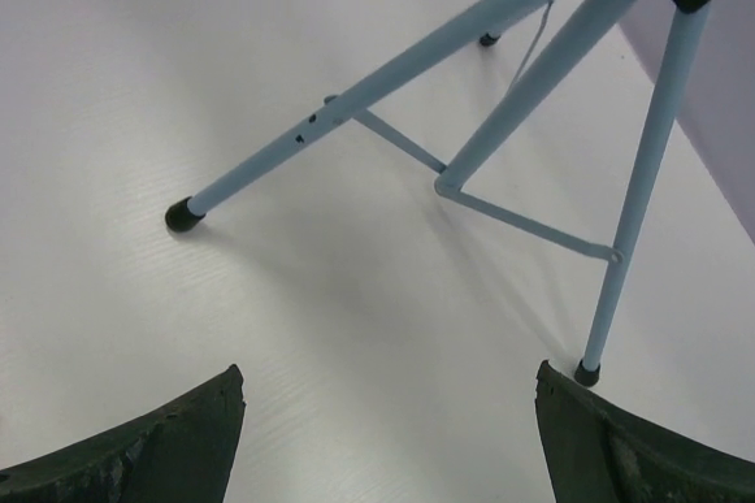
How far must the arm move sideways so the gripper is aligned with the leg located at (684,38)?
Right: 12.7 cm.
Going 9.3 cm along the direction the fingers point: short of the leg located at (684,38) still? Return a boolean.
True
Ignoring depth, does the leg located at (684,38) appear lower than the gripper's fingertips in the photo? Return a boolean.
False.
